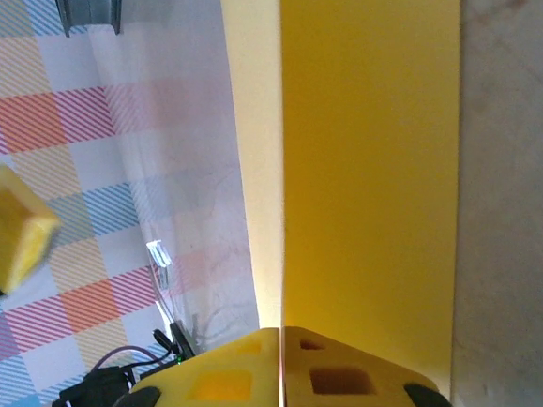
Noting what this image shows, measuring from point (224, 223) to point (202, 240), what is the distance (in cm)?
6.2

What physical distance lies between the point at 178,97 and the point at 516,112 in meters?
0.189

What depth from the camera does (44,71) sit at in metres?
0.607

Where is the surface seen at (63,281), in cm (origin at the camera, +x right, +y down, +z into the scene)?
(-38.1, 14.4, 67.1)

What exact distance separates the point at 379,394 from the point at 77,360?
80.3 cm

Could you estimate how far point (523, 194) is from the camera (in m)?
0.057

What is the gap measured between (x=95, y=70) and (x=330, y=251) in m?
0.684

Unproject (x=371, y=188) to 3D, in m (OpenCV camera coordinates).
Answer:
(0.021, -0.003, 0.077)

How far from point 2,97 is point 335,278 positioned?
697 mm

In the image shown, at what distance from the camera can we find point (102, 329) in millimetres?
718

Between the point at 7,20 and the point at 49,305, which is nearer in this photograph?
the point at 7,20

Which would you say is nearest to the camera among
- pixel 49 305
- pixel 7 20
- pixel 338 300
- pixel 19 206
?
pixel 338 300

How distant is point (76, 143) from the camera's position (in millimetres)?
644

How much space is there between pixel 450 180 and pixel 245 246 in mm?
121

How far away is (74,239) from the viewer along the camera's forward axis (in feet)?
2.188

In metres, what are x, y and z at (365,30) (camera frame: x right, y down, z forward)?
(0.018, -0.033, 0.069)

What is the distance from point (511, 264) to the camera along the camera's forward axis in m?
0.061

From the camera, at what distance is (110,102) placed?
540mm

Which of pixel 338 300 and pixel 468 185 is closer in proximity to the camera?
pixel 468 185

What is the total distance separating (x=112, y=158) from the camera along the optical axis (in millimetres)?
672

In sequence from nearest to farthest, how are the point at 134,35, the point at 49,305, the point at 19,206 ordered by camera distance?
the point at 19,206
the point at 134,35
the point at 49,305

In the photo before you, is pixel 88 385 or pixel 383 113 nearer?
pixel 383 113

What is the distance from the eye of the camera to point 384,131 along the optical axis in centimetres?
7.3
